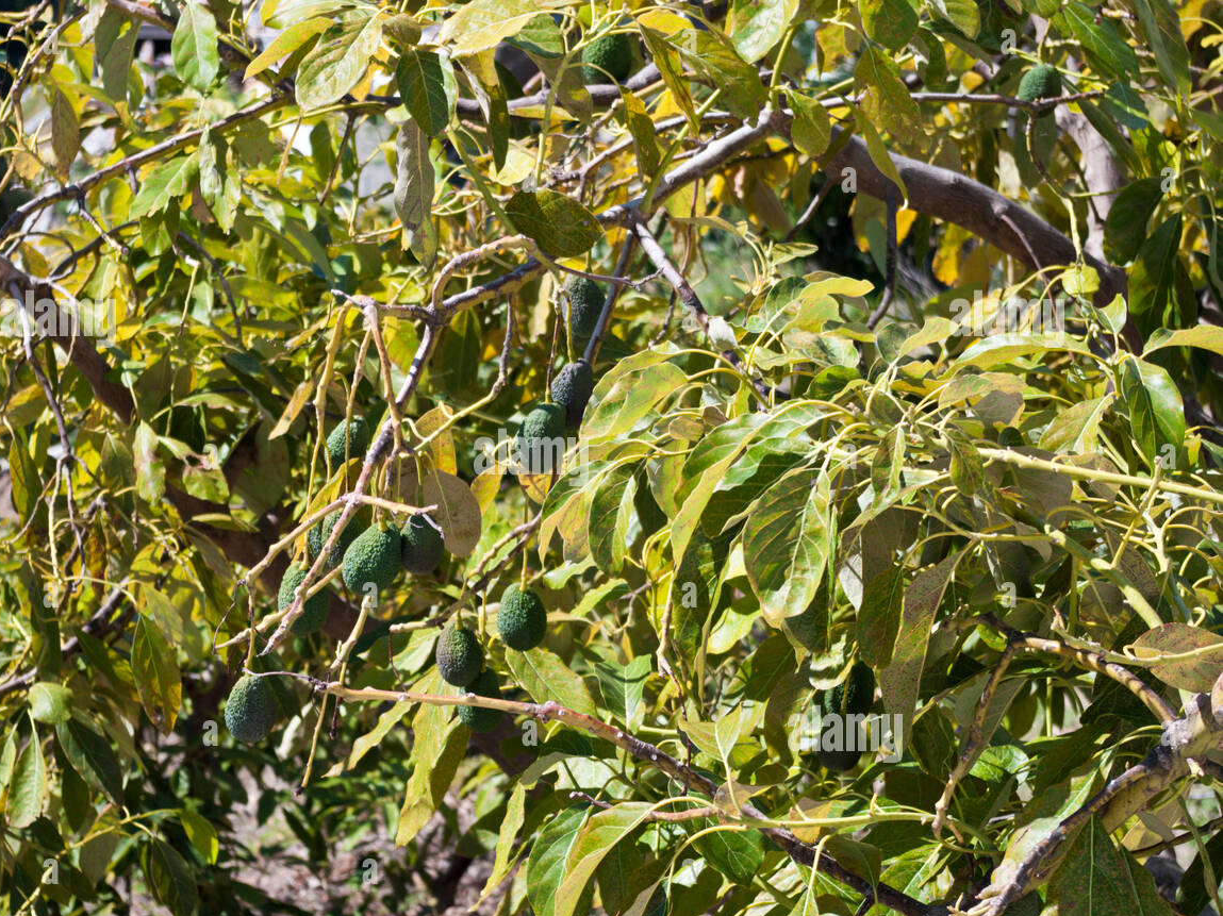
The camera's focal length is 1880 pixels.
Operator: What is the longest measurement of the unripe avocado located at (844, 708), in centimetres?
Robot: 10 centimetres
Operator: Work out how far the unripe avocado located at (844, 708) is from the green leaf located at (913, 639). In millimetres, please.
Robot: 193 millimetres
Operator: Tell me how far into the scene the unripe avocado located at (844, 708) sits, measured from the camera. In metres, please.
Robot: 1.68 metres
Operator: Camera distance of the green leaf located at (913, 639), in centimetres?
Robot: 150 centimetres
